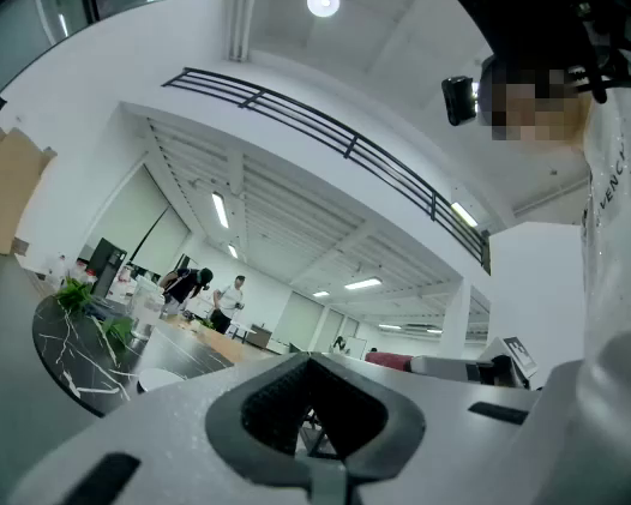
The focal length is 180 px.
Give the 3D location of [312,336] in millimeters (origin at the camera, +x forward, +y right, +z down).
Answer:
(5529, -84, 2738)

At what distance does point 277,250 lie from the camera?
4578 millimetres

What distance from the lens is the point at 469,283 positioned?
2.134m

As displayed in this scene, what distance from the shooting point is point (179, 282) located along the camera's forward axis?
1.913 metres

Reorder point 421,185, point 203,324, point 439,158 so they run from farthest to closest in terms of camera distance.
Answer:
point 439,158 > point 421,185 > point 203,324

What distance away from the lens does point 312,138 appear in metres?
1.964

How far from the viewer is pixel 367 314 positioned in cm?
555.5

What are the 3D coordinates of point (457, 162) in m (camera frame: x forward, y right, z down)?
(2.965, 2.861, -1.849)

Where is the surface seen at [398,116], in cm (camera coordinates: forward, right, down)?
(279.9, 154.6, -252.2)

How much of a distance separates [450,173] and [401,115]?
5.207 feet

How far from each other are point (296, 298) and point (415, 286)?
3.633 m

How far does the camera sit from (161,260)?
14.715ft

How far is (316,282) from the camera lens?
518.9 cm

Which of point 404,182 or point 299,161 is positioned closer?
point 299,161

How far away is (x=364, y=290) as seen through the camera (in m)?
4.610

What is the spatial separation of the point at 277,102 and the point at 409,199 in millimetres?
2289

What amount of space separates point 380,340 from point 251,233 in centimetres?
538.8

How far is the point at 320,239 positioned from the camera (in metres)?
3.325

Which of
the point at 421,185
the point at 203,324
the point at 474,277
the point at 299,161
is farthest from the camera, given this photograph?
the point at 421,185

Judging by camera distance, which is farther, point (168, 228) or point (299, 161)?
point (168, 228)

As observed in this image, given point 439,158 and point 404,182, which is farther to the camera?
point 439,158

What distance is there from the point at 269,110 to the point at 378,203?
192.5cm

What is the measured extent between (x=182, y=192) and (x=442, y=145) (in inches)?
231.18
